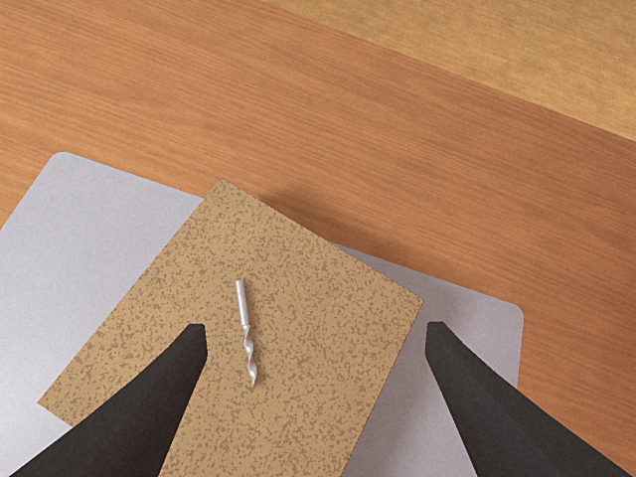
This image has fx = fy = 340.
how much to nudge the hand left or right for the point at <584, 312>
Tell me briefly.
293 millimeters right or so.
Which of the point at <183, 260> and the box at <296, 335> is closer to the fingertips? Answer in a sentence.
The box, it's closer.
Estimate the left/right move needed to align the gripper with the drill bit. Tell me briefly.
Around 53 millimeters left.
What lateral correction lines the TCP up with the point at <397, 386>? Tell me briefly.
Something like 77 millimeters right.
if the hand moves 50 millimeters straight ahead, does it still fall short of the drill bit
Yes.
